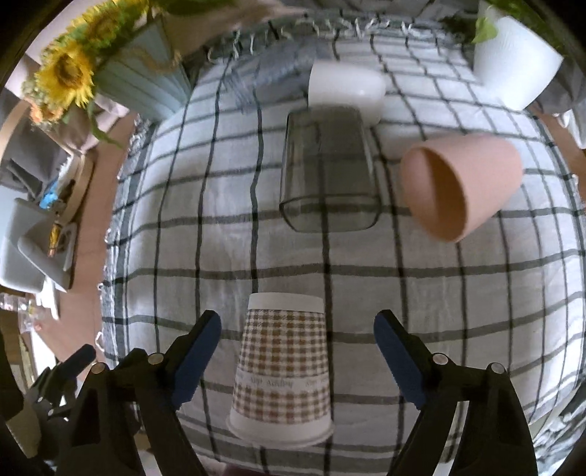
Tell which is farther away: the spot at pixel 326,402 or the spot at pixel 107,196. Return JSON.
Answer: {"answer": "spot at pixel 107,196"}
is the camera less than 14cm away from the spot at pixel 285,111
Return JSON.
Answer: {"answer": false}
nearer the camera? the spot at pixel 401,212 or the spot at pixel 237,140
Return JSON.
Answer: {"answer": "spot at pixel 401,212"}
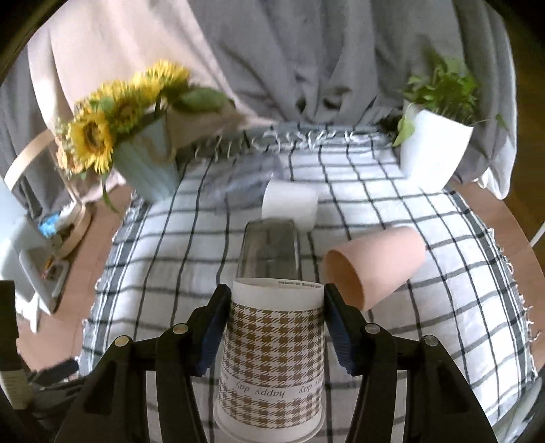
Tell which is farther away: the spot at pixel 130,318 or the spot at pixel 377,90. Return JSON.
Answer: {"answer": "spot at pixel 377,90"}
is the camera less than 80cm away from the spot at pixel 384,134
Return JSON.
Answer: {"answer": true}
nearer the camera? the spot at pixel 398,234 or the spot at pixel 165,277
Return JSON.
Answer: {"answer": "spot at pixel 398,234"}
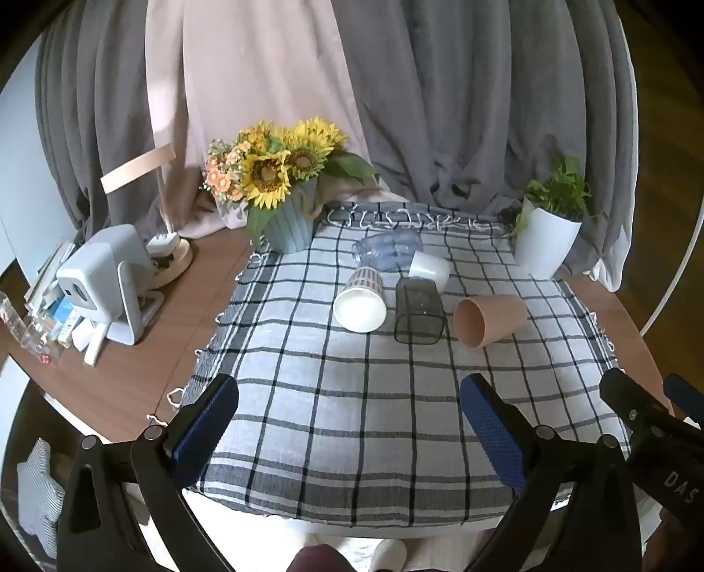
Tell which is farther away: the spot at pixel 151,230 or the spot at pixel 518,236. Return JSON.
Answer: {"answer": "spot at pixel 151,230"}
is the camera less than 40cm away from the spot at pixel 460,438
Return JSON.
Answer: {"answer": true}
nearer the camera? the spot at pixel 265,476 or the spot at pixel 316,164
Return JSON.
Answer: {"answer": "spot at pixel 265,476"}
